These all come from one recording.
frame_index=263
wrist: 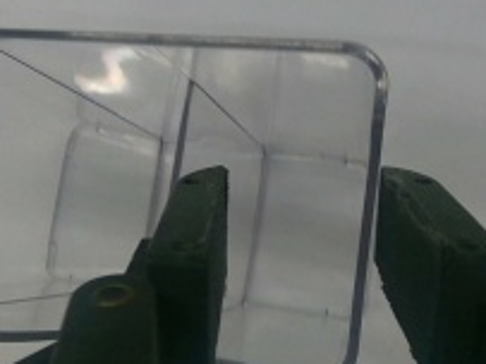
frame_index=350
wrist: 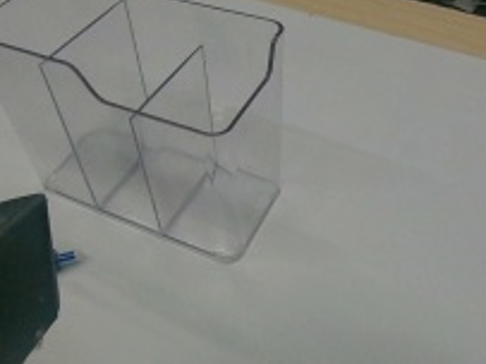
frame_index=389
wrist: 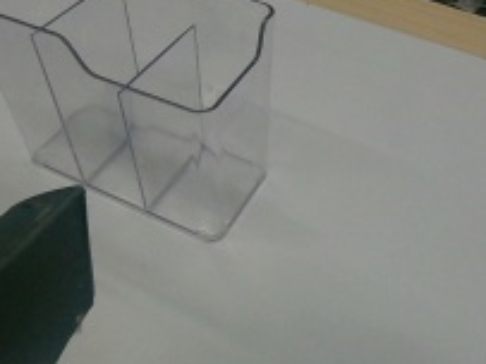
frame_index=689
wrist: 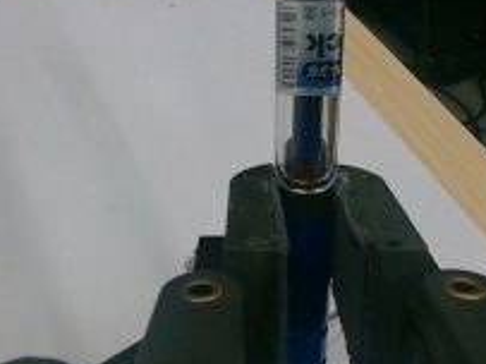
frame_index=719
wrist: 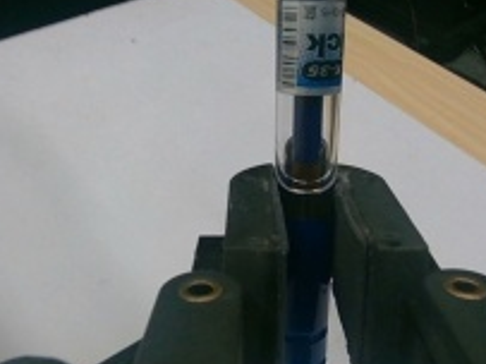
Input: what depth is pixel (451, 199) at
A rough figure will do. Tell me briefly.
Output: Roughly 12 inches from the viewpoint.
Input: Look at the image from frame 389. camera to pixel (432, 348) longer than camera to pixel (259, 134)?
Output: no
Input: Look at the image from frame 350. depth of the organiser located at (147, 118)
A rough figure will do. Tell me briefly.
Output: About 8 inches.
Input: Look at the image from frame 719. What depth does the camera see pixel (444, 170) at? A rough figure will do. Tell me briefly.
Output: About 12 inches from the camera.
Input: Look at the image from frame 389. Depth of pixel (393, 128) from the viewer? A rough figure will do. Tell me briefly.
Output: It's roughly 12 inches from the lens.
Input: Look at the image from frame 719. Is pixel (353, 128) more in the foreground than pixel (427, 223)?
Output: no
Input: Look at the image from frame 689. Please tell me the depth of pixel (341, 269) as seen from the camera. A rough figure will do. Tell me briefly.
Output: Pixel (341, 269) sits about 4 inches away.
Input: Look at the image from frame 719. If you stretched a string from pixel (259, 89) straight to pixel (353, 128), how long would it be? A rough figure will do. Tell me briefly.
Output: 3 inches or so.
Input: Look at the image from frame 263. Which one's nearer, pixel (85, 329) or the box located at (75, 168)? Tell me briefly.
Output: The nearer one is pixel (85, 329).
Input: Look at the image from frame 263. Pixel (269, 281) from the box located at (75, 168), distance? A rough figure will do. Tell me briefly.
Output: Estimated: 4 inches.
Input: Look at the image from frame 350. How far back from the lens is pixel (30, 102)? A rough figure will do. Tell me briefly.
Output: Depth: 9 inches.
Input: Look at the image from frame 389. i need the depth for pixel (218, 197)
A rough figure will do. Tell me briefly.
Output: About 9 inches.
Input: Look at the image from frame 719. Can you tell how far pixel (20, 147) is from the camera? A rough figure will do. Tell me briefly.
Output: Its depth is about 13 inches.
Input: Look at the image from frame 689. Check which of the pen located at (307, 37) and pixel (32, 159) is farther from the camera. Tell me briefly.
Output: The more distant is pixel (32, 159).
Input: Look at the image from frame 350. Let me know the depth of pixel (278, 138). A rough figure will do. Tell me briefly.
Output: It's about 10 inches away.
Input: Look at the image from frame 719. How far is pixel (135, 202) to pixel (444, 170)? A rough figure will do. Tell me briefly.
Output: Roughly 7 inches in a straight line.
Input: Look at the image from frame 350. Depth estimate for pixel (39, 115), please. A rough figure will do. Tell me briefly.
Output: It's about 10 inches away.
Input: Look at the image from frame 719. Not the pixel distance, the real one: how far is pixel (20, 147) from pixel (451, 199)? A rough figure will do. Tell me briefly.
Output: approx 10 inches
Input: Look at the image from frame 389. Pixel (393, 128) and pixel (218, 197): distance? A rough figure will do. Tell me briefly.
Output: roughly 5 inches
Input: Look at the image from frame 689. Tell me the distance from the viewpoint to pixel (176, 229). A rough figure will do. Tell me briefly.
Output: Roughly 12 inches.
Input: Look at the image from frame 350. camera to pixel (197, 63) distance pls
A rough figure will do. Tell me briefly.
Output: Estimated at 10 inches.
